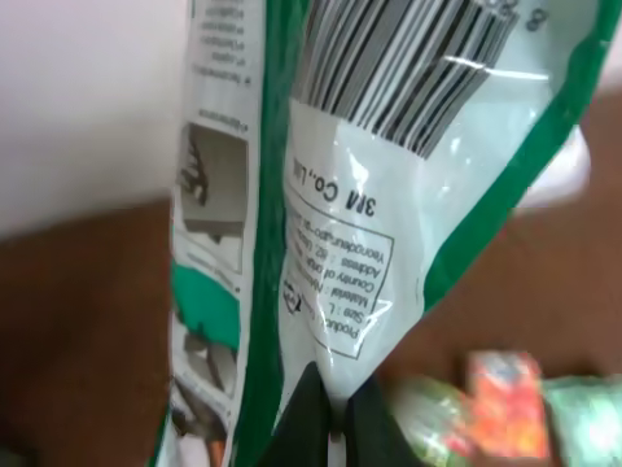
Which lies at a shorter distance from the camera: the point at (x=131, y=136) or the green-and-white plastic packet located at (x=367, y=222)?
The closer one is the green-and-white plastic packet located at (x=367, y=222).
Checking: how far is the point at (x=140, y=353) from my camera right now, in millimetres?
Its depth is about 483 mm.
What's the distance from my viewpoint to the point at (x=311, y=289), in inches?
I'd say 3.4 in.
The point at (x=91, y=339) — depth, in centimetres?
51.0 cm or so.
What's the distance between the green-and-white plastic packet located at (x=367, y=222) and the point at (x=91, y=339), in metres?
Around 0.517 m, point to point.
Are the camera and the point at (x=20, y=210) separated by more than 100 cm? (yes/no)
no
